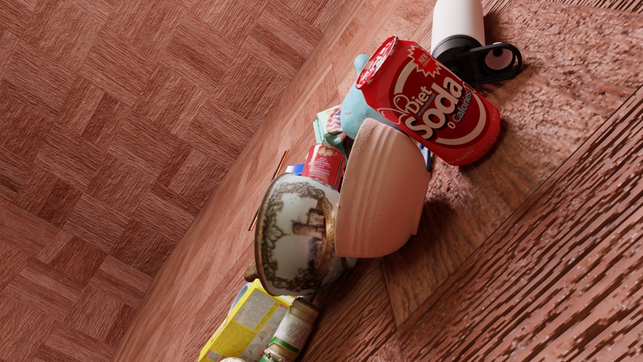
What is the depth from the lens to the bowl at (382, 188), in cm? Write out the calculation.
Edge pixels: (386, 124), (354, 257)
Actual span across the line of sight ~ 14.4 cm
Span in the image = sqrt((386 - 354)**2 + (257 - 124)**2) = 137 px
Focal length ~ 460 px
Distance from the camera = focal length * actual span / span in the image = 460 * 14.4 / 137 = 48.4 cm
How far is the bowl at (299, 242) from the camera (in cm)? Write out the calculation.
Edge pixels: (300, 175), (300, 295)
Actual span across the line of sight ~ 15.0 cm
Span in the image = 295 - 175 = 120 px
Distance from the camera = focal length * actual span / span in the image = 460 * 15.0 / 120 = 57.5 cm
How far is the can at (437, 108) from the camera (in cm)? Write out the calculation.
Edge pixels: (370, 56), (488, 151)
Actual span across the line of sight ~ 15.4 cm
Span in the image = sqrt((488 - 370)**2 + (151 - 56)**2) = 151 px
Distance from the camera = focal length * actual span / span in the image = 460 * 15.4 / 151 = 46.9 cm
